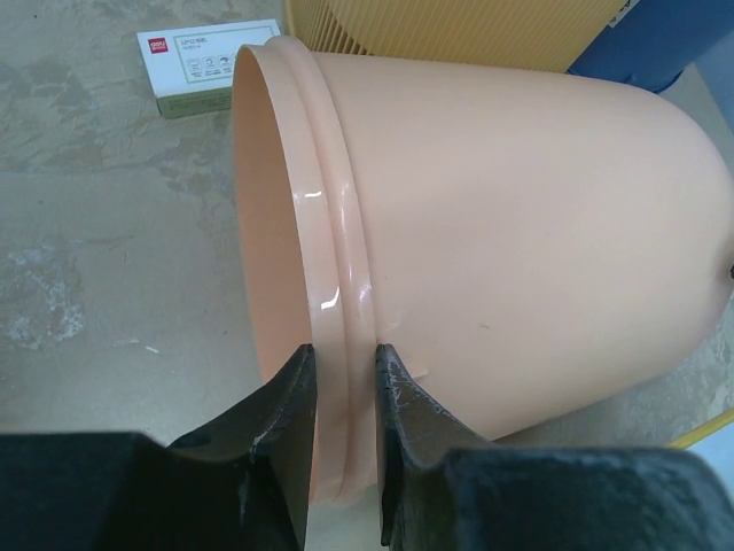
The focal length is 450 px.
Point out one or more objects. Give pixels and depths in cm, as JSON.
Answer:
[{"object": "white box", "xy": [201, 63], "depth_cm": 34.9}]

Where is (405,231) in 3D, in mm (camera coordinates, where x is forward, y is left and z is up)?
(152, -11, 16)

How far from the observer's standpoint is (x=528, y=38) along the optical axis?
0.301 metres

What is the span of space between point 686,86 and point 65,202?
0.670 m

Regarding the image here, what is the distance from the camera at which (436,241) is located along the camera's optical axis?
0.157m

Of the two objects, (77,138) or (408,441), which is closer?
(408,441)

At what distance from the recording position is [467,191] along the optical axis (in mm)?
162

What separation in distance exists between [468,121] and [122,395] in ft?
0.989

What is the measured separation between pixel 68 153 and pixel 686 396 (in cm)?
60.3

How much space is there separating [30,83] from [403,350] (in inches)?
15.07

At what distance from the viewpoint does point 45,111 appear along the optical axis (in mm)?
345

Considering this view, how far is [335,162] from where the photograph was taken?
0.146 metres

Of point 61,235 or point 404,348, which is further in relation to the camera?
point 61,235

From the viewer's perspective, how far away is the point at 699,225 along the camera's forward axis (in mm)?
208

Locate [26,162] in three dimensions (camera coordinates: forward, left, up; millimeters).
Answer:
(334, 262, 89)

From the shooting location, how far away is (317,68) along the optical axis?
163 millimetres

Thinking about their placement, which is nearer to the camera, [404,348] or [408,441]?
[408,441]

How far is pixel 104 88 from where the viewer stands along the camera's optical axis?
360 mm
